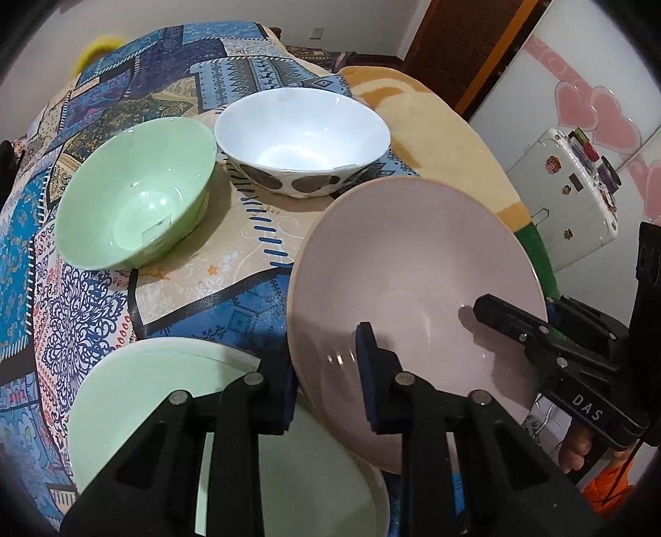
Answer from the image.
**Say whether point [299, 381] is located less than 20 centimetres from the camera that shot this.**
Yes.

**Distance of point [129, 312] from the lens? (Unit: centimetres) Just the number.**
12.1

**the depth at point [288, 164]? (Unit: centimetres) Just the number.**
21.2

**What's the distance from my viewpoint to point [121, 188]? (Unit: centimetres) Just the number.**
15.8

